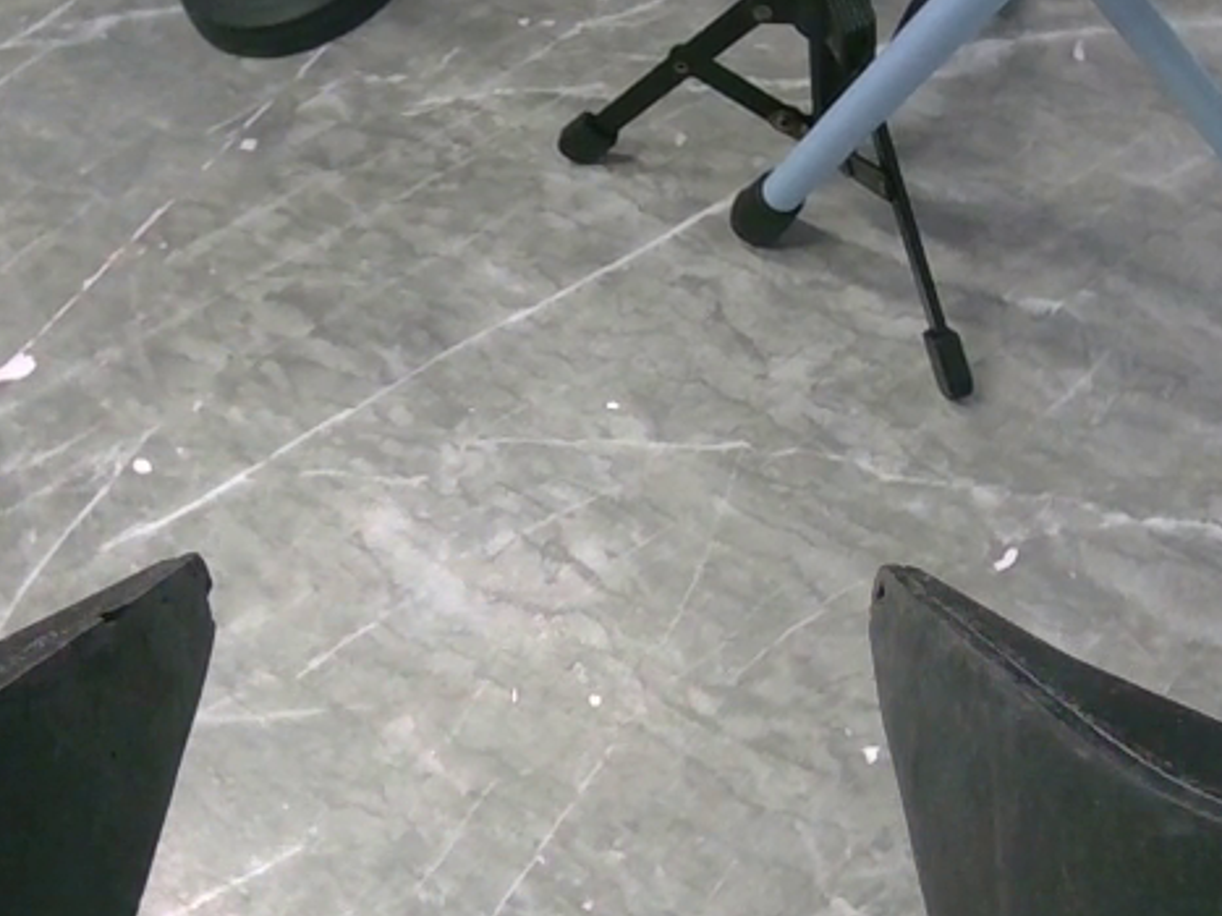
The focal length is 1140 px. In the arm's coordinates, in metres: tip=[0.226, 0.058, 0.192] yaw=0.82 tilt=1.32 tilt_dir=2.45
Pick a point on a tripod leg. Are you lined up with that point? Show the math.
Tripod leg: pixel (590, 134)
Going straight down, the gripper lands at: (711, 803)
Offset right in the picture ~ -0.029 m
Offset up in the picture ~ 0.226 m
Picture right, in the arm's axes = (cos(yaw), sin(yaw)) = (cos(0.82), sin(0.82)) = (0.682, 0.731)
Picture up, in the arm's axes = (-sin(yaw), cos(yaw)) = (-0.731, 0.682)
Move = offset right * picture right + offset up * picture up = -0.029 * (0.682, 0.731) + 0.226 * (-0.731, 0.682) = (-0.185, 0.133) m
Target = tip + move = (0.226, 0.058) + (-0.185, 0.133) = (0.041, 0.191) m
Distance to move = sqrt((-0.185)**2 + 0.133**2) = 0.228 m
Lined up (within 0.02 m)? 0.228 >= 0.02, so no
